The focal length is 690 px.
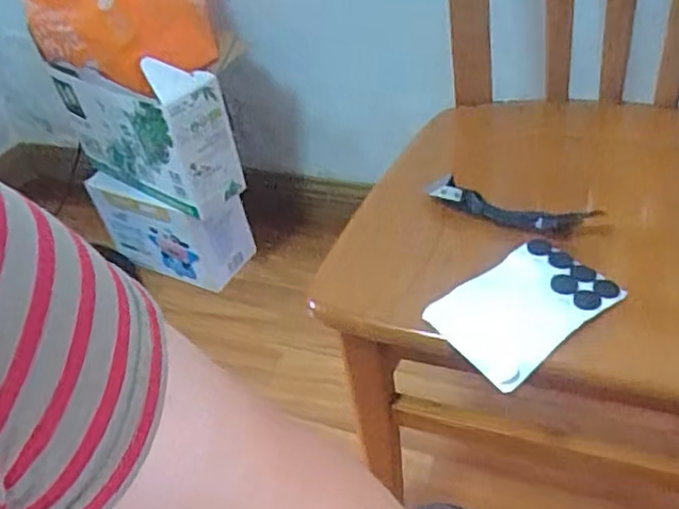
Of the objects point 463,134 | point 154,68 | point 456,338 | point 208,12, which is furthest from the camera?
point 208,12

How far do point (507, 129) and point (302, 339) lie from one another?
58.1cm

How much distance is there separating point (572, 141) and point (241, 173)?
634 millimetres

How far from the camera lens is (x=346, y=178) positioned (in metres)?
1.384

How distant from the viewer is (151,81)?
1.061 metres

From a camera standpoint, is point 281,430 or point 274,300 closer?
point 281,430

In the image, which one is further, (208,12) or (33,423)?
(208,12)

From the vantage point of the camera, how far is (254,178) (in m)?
1.492

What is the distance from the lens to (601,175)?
31.97 inches

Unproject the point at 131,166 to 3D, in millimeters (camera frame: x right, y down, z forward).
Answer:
(-373, -158, 1250)

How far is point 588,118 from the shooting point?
0.774 metres

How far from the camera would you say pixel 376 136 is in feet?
4.198

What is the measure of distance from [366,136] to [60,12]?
553 millimetres

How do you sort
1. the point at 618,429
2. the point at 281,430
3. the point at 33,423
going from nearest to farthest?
the point at 33,423 → the point at 281,430 → the point at 618,429

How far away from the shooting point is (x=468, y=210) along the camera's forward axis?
0.689m

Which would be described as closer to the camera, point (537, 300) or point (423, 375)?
point (537, 300)

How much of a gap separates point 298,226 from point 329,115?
0.954ft

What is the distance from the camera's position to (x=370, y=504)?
33.4 cm

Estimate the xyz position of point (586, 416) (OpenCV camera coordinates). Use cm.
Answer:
(23.5, 15.4, 65.8)

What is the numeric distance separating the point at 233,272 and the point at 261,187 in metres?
0.220

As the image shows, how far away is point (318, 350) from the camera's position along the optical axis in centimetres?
119.9

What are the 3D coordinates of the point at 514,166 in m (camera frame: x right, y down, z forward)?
(0.208, -0.105, 0.826)

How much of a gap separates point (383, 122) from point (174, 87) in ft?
1.229
